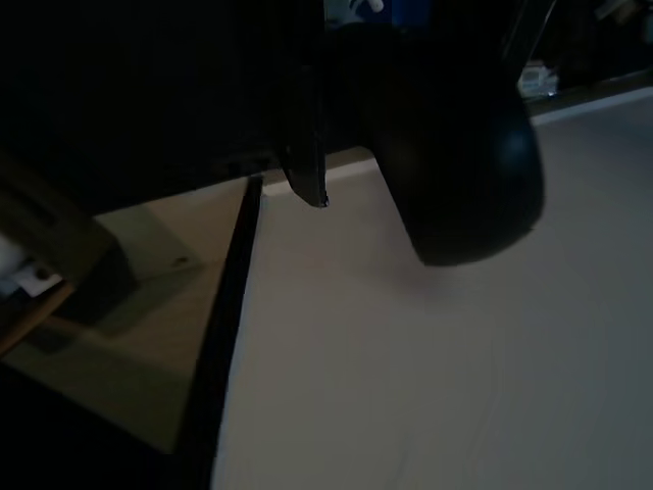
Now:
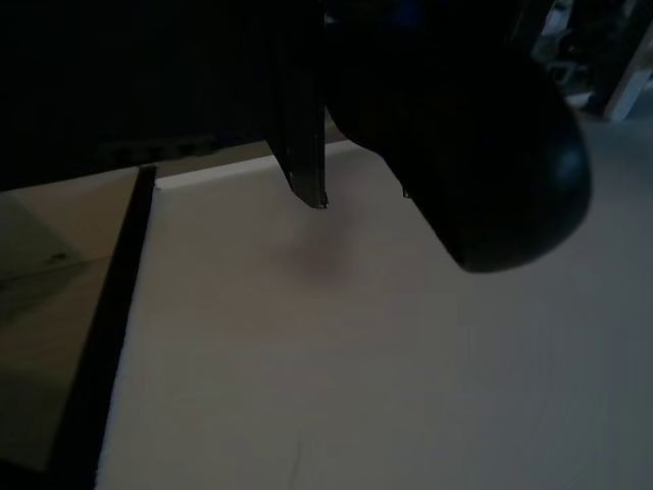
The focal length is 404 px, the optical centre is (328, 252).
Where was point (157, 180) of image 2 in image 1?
[264, 188]
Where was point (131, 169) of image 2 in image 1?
[241, 179]
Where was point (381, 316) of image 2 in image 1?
[483, 314]
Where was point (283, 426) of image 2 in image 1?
[385, 415]
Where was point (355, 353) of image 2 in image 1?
[457, 350]
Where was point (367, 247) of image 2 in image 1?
hidden
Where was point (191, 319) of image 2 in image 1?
[297, 313]
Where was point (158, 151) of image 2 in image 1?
[264, 162]
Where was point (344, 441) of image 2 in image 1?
[446, 434]
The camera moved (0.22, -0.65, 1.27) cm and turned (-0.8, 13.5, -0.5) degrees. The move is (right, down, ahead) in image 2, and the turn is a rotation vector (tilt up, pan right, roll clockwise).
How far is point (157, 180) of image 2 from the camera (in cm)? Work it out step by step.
Match in image 1: (264, 188)
Lens distortion: small
Without the rotation = (264, 188) rotated by (0.8, -13.5, 0.5) degrees = (161, 177)
Disparity in x = 161 - 157 = 4 px, too small to triangulate
Depth by eye ≈ 61.9 cm
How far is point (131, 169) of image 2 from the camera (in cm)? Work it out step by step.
Match in image 1: (241, 179)
Lens distortion: small
Without the rotation = (241, 179) rotated by (0.8, -13.5, 0.5) degrees = (134, 165)
Disparity in y = 165 - 169 = -4 px, too small to triangulate
Depth by eye ≈ 67.0 cm
